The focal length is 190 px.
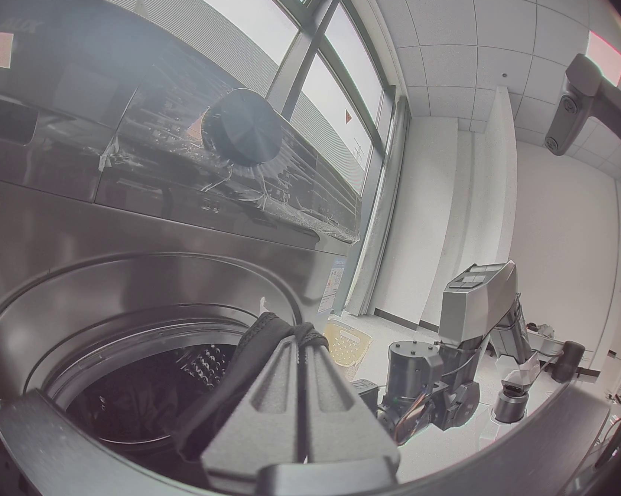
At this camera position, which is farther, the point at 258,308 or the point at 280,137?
the point at 258,308

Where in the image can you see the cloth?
(253, 347)

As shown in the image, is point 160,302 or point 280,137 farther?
point 280,137

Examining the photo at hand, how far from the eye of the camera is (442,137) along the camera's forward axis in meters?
2.035

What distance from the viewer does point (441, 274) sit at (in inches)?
83.42

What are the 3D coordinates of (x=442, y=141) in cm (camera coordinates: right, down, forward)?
(175.3, -135.5, 203.4)

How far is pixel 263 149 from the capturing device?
0.445ft

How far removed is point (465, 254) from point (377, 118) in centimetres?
191.7

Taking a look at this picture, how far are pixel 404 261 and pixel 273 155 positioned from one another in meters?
2.372

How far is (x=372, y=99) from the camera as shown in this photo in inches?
68.69

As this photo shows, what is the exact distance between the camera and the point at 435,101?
5.970 ft

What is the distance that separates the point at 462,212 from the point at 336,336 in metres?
2.220

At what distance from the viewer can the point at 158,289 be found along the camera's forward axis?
11.3 cm

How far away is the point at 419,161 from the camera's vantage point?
216.9 centimetres

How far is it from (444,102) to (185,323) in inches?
121.12

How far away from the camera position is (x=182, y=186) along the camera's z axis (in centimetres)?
10.1

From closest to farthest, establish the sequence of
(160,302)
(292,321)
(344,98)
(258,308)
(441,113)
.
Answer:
1. (160,302)
2. (258,308)
3. (292,321)
4. (344,98)
5. (441,113)

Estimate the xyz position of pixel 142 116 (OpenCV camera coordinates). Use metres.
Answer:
(-0.088, -0.069, 0.066)
